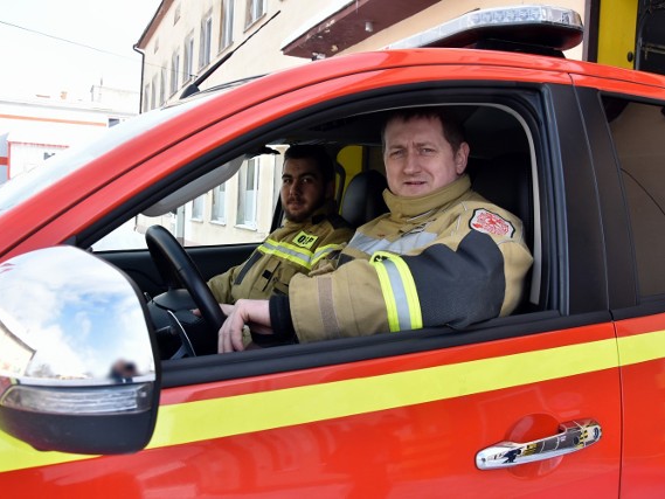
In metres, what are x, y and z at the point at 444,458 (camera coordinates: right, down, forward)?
(0.20, 0.36, 1.01)

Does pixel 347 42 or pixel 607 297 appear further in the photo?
pixel 347 42

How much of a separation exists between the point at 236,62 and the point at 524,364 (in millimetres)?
11198

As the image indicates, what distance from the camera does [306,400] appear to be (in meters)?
0.93

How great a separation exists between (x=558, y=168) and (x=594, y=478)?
2.06 feet

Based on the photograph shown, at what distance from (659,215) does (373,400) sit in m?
1.13

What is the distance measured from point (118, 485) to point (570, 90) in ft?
3.85

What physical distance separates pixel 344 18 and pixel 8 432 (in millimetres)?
6545

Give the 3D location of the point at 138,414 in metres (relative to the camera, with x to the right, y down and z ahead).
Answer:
(-0.23, 0.20, 0.70)

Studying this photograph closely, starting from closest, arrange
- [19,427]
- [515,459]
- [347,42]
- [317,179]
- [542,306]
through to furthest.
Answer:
[19,427], [515,459], [542,306], [317,179], [347,42]

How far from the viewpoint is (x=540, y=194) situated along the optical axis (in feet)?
4.35

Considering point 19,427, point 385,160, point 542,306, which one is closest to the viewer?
point 19,427

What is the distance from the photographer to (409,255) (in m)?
1.26

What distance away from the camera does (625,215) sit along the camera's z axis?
1279mm

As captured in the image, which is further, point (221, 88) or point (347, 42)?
point (347, 42)

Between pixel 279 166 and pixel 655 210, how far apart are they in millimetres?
1787

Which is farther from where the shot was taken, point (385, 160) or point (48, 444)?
point (385, 160)

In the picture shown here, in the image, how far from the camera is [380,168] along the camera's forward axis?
104 inches

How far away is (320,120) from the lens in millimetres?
1091

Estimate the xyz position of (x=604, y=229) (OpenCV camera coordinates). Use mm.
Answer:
(580, -42, 1239)

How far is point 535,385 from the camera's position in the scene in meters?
1.11

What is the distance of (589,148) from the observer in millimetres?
1270

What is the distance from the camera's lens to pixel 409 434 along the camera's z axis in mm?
994
